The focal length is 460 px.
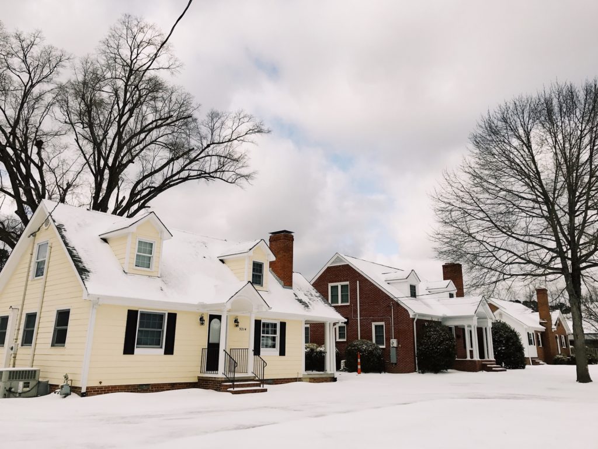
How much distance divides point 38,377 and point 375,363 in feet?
59.4

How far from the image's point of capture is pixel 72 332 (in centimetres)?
1440

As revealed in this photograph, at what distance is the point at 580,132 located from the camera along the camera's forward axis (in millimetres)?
20000

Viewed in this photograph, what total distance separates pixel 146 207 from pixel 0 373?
16276 millimetres

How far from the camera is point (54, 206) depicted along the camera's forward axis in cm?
1662

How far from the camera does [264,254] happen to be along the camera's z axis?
20.2m

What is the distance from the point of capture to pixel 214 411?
11.1m

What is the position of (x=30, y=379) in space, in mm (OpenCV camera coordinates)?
(-8232, 4728, 14070)

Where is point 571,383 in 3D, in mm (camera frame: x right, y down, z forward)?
(11622, 6789, 19609)

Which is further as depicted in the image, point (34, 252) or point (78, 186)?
point (78, 186)

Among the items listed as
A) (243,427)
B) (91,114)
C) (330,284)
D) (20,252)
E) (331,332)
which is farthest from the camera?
(330,284)

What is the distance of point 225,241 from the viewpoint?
22375 millimetres

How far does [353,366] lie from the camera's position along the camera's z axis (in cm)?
2731

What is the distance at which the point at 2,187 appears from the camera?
23.8 m

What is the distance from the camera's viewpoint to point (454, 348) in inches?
1048

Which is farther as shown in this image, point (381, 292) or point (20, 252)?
point (381, 292)

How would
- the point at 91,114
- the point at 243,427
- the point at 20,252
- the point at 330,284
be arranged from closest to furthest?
the point at 243,427 → the point at 20,252 → the point at 91,114 → the point at 330,284

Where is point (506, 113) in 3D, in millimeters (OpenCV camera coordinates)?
(9648, -5158, 21422)

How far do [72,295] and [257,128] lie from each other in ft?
56.8

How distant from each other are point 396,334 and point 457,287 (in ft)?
34.6

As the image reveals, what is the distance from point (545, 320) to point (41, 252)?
43.5 m

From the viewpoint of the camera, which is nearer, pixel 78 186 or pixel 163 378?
pixel 163 378

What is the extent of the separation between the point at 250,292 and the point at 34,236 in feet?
28.3
